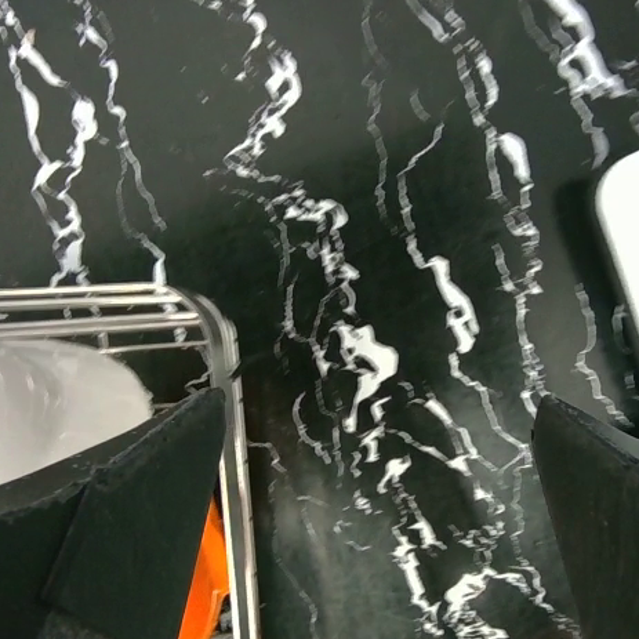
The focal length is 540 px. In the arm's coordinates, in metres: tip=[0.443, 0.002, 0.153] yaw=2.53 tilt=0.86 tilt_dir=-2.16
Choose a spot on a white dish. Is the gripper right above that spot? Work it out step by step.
White dish: at (21, 406)
Going straight down, the gripper lands at: (383, 370)
Offset right in the picture ≈ -0.118 m
Offset up in the picture ≈ -0.004 m
Picture right, in the arm's axes = (cos(yaw), sin(yaw)) = (cos(2.53), sin(2.53)) = (-0.819, 0.574)
Picture up, in the arm's axes = (-sin(yaw), cos(yaw)) = (-0.574, -0.819)
Move = offset right × picture right + offset up × picture up = -0.118 × (-0.819, 0.574) + (-0.004) × (-0.574, -0.819) = (0.099, -0.064) m
Goal = tip + move = (0.443, 0.002) + (0.099, -0.064) = (0.542, -0.062) m
Length of the move = √(0.099² + (-0.064)²) = 0.118 m
Lined up (within 0.02 m)? 0.118 ≥ 0.02, so no
